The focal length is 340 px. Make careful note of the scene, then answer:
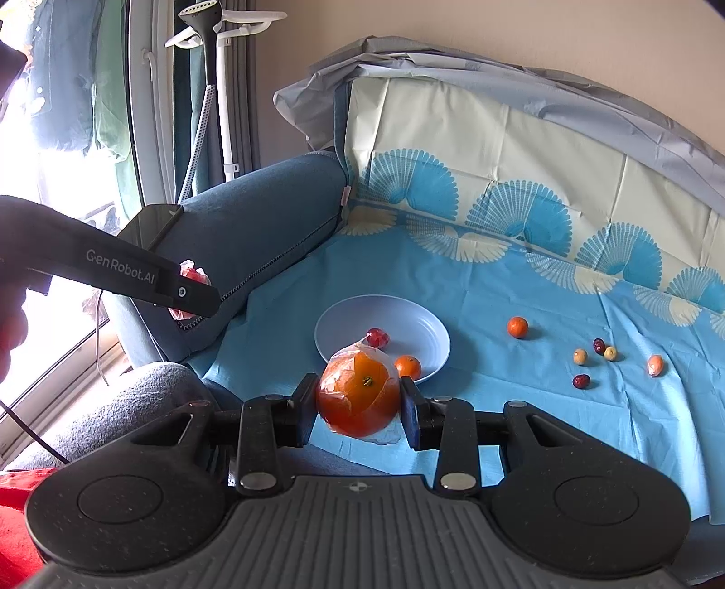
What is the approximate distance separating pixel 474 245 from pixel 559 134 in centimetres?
35.5

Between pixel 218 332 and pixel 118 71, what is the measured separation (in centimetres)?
127.1

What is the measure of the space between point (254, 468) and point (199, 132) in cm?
96.6

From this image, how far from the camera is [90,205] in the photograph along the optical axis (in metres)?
1.421

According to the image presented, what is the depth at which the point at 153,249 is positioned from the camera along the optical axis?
40.0 centimetres

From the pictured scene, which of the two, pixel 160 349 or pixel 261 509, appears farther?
pixel 160 349

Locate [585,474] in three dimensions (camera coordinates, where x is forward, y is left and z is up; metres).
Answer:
(0.051, -0.046, -0.035)

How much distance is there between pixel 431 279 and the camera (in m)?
0.664

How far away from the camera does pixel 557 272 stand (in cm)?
69.4

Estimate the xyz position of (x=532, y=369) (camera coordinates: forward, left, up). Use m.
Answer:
(0.470, -0.265, -0.101)

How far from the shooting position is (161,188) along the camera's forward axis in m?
1.085

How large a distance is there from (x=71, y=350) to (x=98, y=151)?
952 millimetres

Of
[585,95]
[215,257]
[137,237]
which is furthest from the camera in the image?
[585,95]

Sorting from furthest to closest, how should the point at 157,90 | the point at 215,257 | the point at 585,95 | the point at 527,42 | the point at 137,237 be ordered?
the point at 157,90, the point at 527,42, the point at 585,95, the point at 215,257, the point at 137,237

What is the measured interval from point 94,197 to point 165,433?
204.6 centimetres

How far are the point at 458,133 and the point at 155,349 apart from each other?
2.507ft

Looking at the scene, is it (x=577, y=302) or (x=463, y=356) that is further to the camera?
(x=577, y=302)

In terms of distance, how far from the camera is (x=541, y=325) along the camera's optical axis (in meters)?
0.556

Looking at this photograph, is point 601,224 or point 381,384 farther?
point 601,224

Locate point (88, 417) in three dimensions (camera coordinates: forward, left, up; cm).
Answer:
(26.1, 29.0, -12.1)

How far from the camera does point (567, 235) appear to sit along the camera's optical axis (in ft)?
2.308

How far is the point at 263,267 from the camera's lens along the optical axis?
1.954 feet

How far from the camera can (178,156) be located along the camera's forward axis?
0.932 metres
